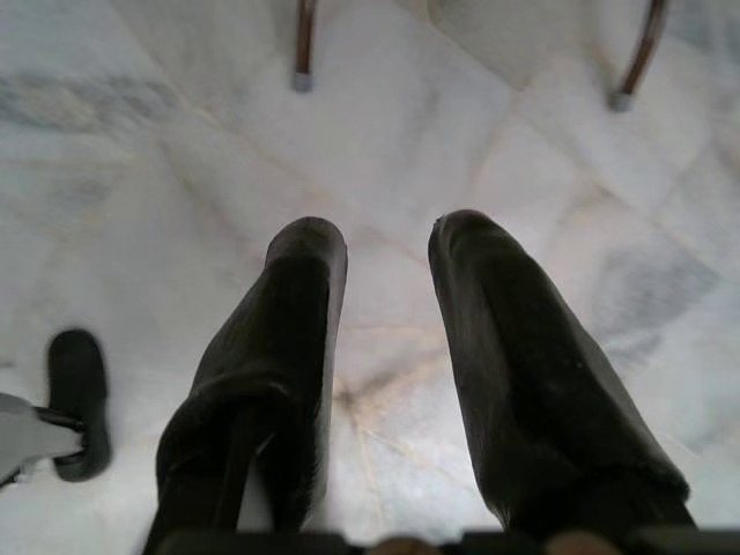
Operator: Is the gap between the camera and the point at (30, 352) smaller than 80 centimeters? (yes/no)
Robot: yes
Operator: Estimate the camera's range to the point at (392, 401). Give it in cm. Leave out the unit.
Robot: 64.0
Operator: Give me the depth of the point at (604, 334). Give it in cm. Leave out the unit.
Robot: 67.7
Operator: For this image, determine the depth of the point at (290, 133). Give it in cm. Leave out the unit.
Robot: 63.2
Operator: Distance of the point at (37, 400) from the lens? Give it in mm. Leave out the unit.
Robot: 589
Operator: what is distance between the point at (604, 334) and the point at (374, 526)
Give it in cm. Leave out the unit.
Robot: 42.8
